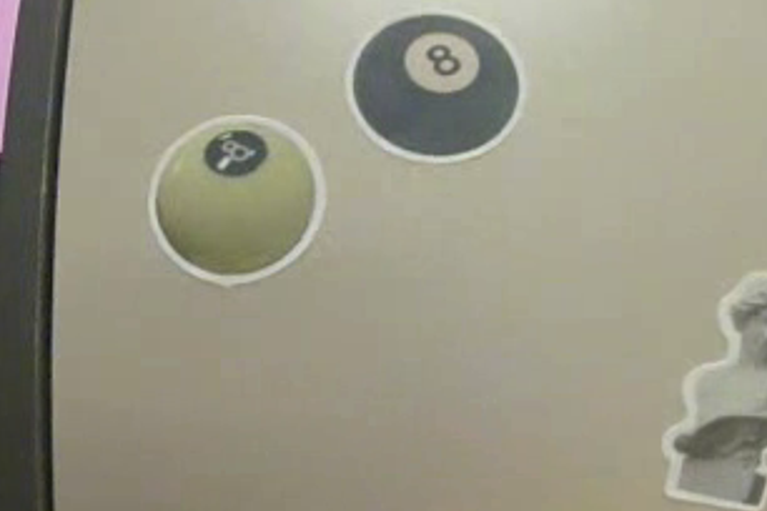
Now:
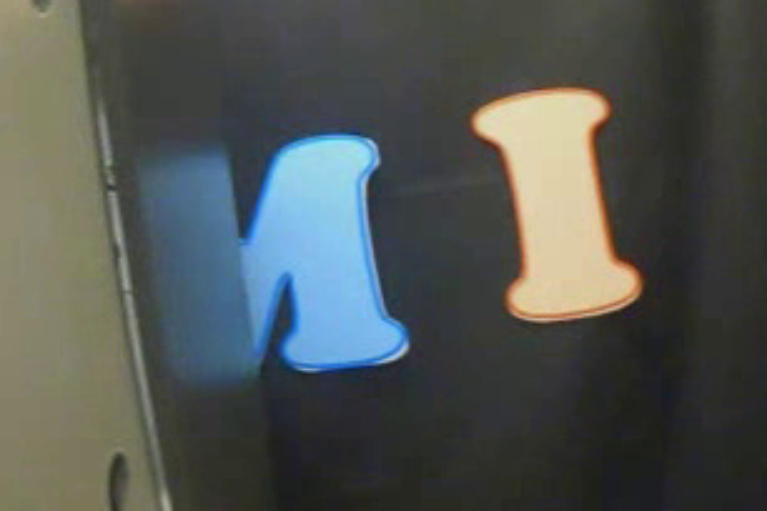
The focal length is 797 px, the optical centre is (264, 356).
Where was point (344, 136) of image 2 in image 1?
hidden
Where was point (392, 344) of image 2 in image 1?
out of view
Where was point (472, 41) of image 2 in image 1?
hidden
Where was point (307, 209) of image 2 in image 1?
hidden
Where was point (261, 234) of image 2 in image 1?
hidden
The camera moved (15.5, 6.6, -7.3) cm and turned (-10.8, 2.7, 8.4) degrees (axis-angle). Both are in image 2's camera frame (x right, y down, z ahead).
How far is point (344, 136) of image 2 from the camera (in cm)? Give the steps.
In image 1: hidden, so can't triangulate
Depth: about 84.0 cm
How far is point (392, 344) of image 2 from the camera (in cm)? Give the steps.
In image 1: out of view, so can't triangulate
Depth: about 86.0 cm
